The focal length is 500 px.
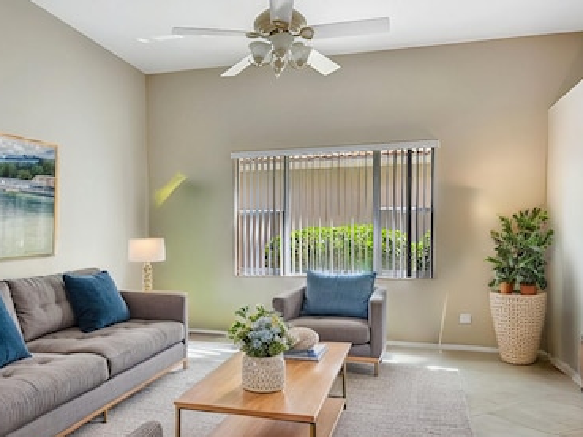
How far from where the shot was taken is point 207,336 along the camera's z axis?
5.74m

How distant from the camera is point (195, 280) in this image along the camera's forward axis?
19.4 feet

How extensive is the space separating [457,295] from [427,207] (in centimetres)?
97

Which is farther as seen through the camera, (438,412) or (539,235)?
(539,235)

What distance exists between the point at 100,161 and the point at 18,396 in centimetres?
318

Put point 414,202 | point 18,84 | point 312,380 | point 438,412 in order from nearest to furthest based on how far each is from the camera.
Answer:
point 312,380, point 438,412, point 18,84, point 414,202

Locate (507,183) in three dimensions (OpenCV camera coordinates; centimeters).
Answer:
(217, -33, 514)

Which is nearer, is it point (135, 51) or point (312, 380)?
point (312, 380)

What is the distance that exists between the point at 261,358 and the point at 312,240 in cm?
299

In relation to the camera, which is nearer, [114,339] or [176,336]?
[114,339]

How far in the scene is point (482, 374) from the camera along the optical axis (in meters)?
4.31

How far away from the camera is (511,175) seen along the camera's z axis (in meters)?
5.14

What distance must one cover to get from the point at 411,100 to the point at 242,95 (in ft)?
6.18

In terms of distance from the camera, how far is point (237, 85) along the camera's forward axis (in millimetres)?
5883

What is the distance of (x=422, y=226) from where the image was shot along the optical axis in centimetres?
532

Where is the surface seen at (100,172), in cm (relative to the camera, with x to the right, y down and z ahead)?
(-197, -46, 517)

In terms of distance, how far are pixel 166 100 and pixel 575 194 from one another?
4.45 meters

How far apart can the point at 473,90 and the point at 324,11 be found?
1.81 metres

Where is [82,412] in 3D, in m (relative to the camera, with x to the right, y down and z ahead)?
(-1.26, 1.17, 2.90)

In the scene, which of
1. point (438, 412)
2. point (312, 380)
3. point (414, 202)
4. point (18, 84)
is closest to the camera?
point (312, 380)

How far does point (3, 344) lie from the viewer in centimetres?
286

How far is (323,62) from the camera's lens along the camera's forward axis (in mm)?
3682

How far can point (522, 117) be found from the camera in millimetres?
5132
